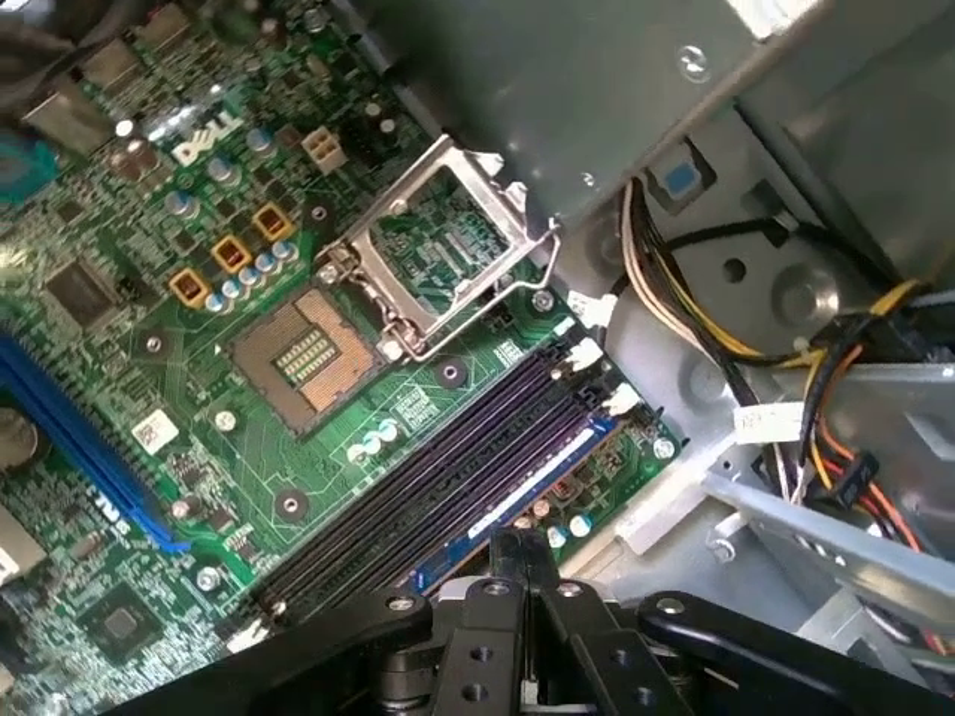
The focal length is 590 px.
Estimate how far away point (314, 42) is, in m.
0.213
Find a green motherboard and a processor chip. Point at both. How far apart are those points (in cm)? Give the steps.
Green motherboard: at (135, 294), depth ≈ 20.2 cm
Processor chip: at (303, 357), depth ≈ 21.2 cm
Gap across the image ≈ 5.9 cm
Depth gap = 21.2 - 20.2 = 1.0 cm
Distance = sqrt(gap across the image^2 + depth gap^2) = sqrt(5.9^2 + 1.0^2) = 6.0 cm
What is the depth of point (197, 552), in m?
0.209
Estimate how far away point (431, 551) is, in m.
0.207
